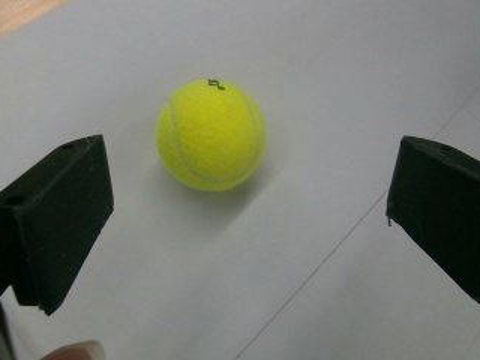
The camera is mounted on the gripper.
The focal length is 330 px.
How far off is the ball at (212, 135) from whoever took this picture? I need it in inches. 6.6in
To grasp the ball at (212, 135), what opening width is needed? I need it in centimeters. 6.1cm
